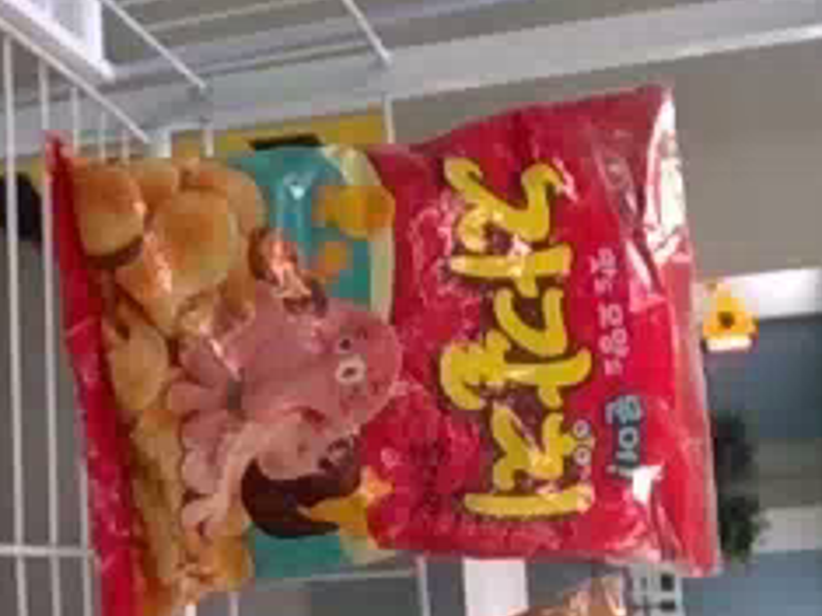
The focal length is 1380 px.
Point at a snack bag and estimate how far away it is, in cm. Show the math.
Location: (355, 358)
Edge pixels: (80, 395), (692, 329)
Size in the image = √((692 - 80)² + (395 - 329)²) = 616 px
Real size ≈ 21.5 cm
Depth = focal length · real size / size in the image = 1380 · 21.5 / 616 = 48.2 cm
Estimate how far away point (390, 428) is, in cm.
46.1
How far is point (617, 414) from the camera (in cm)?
47.2
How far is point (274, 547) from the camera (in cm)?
48.3
